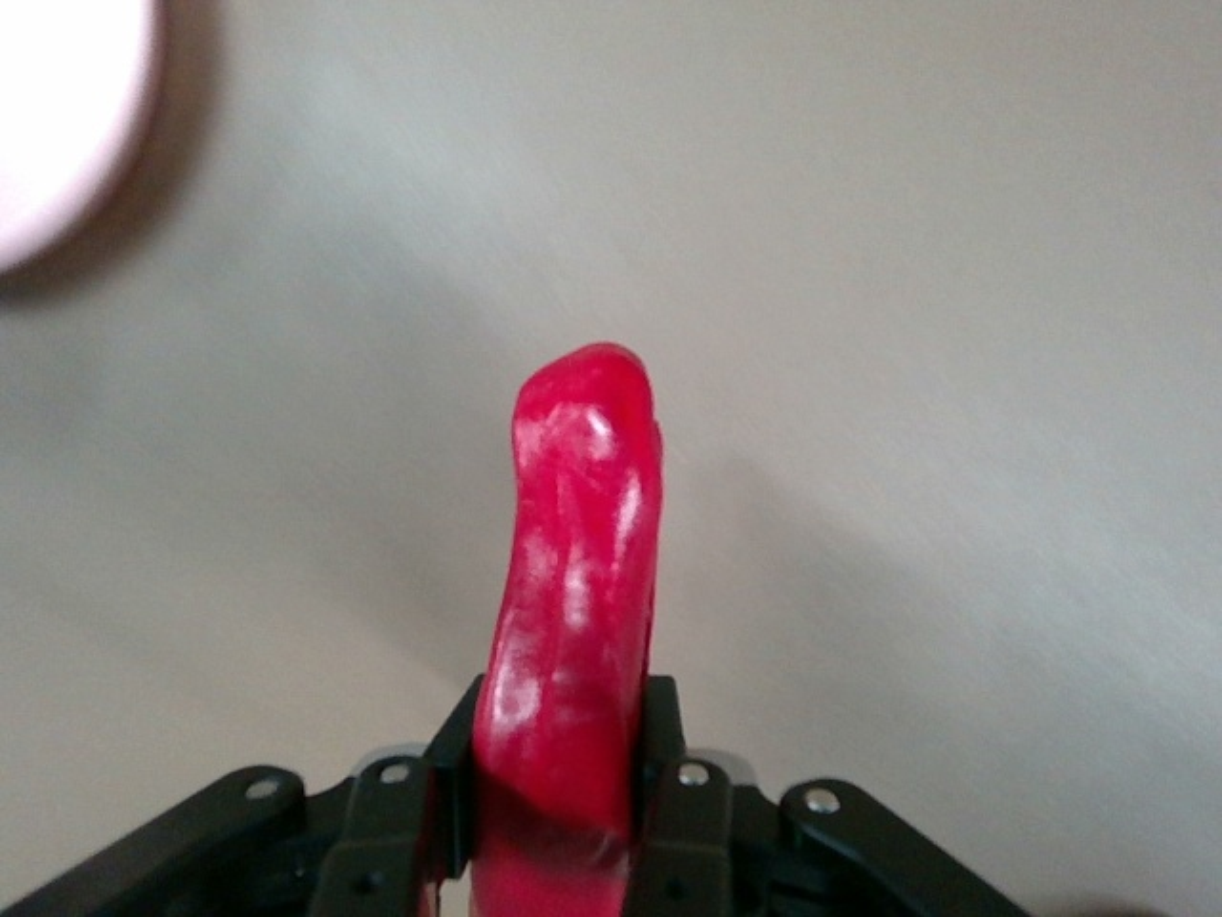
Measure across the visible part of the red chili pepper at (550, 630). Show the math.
True size ≈ 2.6 cm
Endpoints: (495, 625), (649, 639)
Size in pixels = √((649 - 495)² + (639 - 625)²) = 155 px
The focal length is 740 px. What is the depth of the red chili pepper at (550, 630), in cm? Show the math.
Distance = focal length · true size / size in pixels = 740 · 2.6 / 155 = 12.4 cm
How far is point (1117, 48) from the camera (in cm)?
23.4
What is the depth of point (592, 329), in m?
0.263
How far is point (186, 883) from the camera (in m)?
0.092
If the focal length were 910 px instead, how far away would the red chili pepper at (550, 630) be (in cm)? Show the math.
Distance = focal length · true size / size in pixels = 910 · 2.6 / 155 = 15.3 cm
